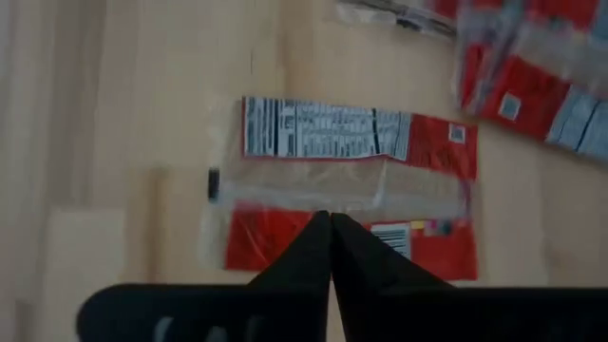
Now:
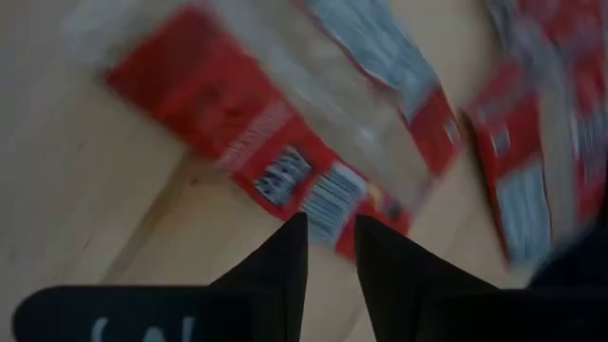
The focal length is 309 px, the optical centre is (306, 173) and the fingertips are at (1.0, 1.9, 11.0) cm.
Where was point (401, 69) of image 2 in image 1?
[381, 136]
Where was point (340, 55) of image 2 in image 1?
[321, 164]
